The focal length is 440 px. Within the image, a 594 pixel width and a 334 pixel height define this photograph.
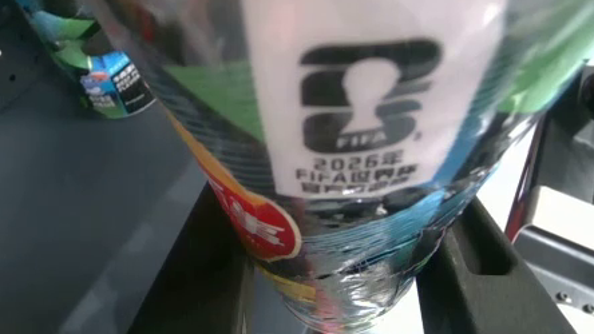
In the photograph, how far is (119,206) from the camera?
0.982 feet

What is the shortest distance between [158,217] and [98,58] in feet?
0.378

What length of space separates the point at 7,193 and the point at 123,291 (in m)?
0.115

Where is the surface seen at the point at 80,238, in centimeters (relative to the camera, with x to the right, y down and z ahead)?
(-14.1, 4.7, 28.4)

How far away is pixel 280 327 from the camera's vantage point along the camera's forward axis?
0.247 m

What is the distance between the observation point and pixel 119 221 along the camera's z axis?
293mm

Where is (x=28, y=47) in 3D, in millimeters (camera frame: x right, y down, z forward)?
(-208, -93, 335)

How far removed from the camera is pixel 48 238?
0.283m

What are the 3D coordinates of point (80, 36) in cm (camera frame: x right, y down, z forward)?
(-13.9, -8.4, 27.9)

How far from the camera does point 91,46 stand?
0.286m

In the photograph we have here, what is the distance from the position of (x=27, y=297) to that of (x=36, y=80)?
182 millimetres

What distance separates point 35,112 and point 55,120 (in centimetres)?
1.9

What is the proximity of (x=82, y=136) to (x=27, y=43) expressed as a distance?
0.282 feet

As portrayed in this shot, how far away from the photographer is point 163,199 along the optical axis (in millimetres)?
304

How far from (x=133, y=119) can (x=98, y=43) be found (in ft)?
0.235

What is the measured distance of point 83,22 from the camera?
268 millimetres

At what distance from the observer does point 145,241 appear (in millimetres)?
286

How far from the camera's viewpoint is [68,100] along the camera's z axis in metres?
0.347
